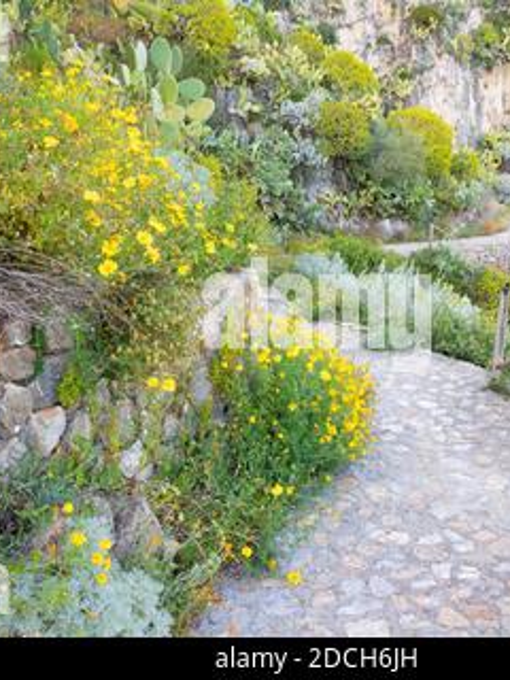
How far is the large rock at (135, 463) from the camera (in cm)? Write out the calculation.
Edge pixels: (128, 447), (143, 481)
True size ≈ 17.6 cm
Size in pixels = √((143 - 128)² + (481 - 447)²) = 37 px
Focal length ≈ 670 px
Distance = focal length × true size / size in pixels = 670 × 17.6 / 37 = 318.7 cm
